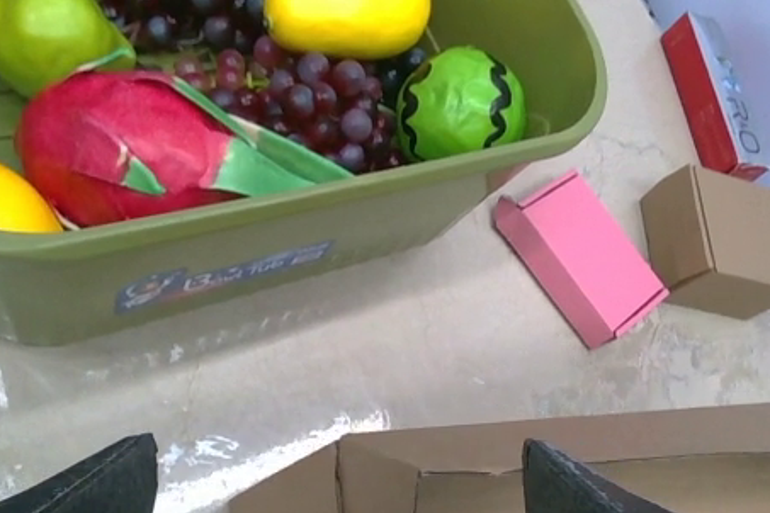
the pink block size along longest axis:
12.6 centimeters.
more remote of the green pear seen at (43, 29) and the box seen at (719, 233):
The box.
